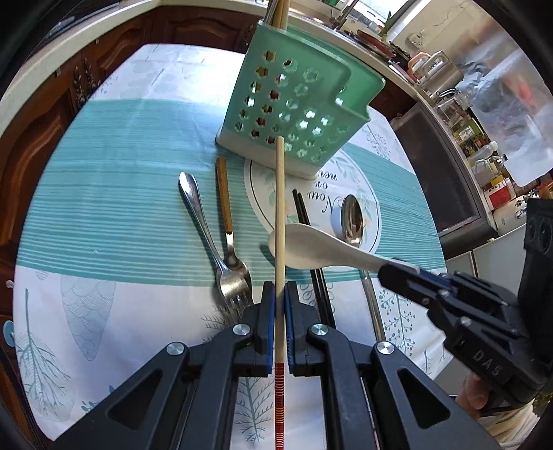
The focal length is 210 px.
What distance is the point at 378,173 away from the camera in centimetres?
33.2

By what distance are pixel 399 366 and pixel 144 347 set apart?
16.1cm

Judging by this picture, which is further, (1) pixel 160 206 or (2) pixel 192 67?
(2) pixel 192 67

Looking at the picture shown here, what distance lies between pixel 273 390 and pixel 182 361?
12.6 centimetres

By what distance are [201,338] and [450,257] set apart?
2.741 feet

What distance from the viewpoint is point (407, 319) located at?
0.238 m

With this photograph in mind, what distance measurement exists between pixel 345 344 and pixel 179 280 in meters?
0.131

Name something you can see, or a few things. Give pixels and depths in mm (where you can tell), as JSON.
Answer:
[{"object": "green holder", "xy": [297, 103], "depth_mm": 157}, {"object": "tabletop", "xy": [103, 311], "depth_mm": 116}, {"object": "pale chopstick", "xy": [280, 207]}]

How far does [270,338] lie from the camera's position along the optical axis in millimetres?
78

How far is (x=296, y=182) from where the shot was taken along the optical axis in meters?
0.238

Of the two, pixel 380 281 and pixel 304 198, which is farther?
pixel 304 198

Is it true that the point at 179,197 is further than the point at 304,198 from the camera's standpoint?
No

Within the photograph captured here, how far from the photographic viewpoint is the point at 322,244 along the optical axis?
154 mm

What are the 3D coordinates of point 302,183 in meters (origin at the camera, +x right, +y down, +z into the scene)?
(0.032, -0.060, 0.243)

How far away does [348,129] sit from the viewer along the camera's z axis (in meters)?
0.176

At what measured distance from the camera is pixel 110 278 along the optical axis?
0.420ft

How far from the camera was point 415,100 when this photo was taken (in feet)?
2.206

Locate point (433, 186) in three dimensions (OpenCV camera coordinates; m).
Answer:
(0.618, -0.189, 0.644)
